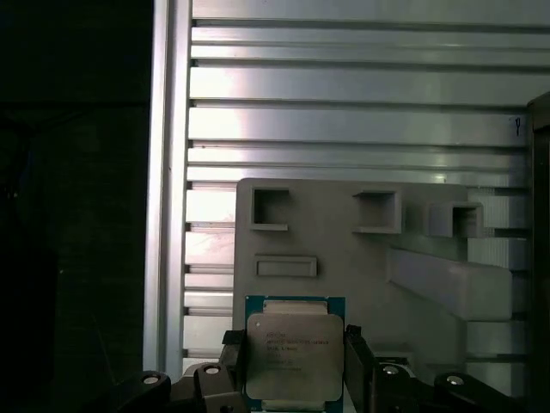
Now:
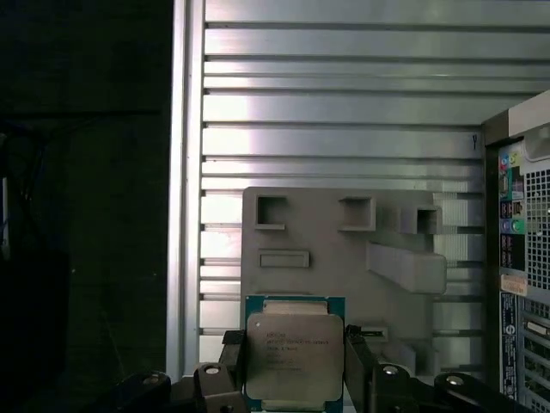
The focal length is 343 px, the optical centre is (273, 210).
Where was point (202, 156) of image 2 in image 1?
[188, 140]
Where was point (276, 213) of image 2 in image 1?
[276, 211]
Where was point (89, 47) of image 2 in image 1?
[80, 35]
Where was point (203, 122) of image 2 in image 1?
[189, 100]
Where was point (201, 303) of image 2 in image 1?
[185, 318]
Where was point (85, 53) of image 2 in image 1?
[75, 42]
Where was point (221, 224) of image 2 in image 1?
[210, 224]
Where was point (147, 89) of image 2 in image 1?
[141, 80]
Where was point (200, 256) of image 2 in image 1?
[185, 262]
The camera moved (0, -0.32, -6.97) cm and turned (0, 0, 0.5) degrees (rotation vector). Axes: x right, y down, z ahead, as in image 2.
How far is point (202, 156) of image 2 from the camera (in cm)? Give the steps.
In image 1: (188, 140)
Lens distortion: small
Corrected for the turn = (188, 140) rotated by (0, 0, -0.5) degrees = (187, 141)
Shift in x = 187 - 202 = -15 px
Pixels from centre = 187 - 273 = -86 px
Depth = (focal length * move right - pixels from centre * move ahead) / shift = (343 * 0 - (-86) * (-6.97)) / (-15) = (0 - 599.42) / (-15) = -599.42 / (-15) = 40.0 cm
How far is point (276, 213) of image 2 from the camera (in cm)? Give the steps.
In image 1: (276, 211)
Lens distortion: small
Corrected for the turn = (276, 211) rotated by (0, 0, -0.5) degrees = (276, 211)
Shift in y = 211 - 213 = -2 px, too small to triangulate
Estimated depth ≈ 38.9 cm
